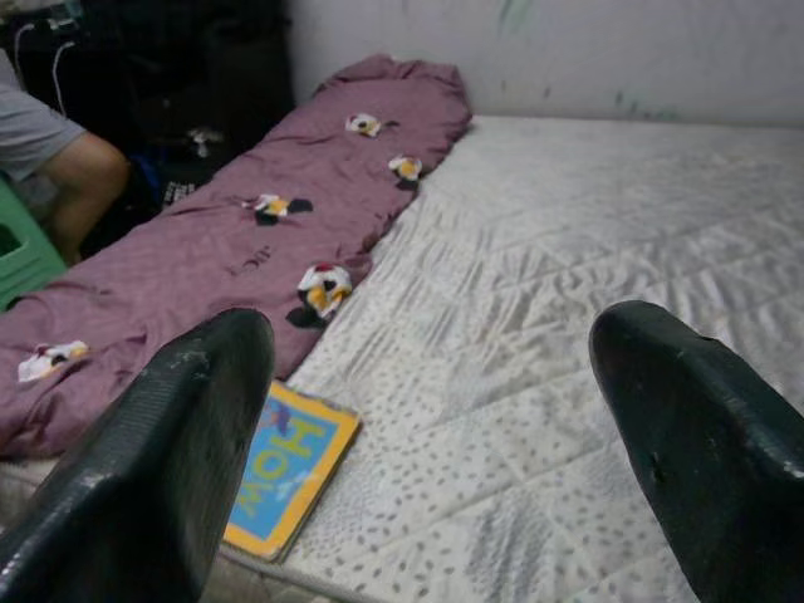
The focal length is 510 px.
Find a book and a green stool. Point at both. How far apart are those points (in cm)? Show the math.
Book: pixel (297, 478), depth ≈ 48.8 cm
Green stool: pixel (19, 253), depth ≈ 118.8 cm
Difference in the image plane ≈ 84.1 cm
Depth difference = 118.8 - 48.8 = 70.0 cm
Total distance = √(difference in the image plane² + depth difference²) = √(84.1² + 70.0²) = 109.4 cm
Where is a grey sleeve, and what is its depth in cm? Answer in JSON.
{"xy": [47, 153], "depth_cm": 114.5}
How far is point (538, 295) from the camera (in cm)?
71.9
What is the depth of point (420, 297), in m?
0.739
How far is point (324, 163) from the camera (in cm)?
112.5
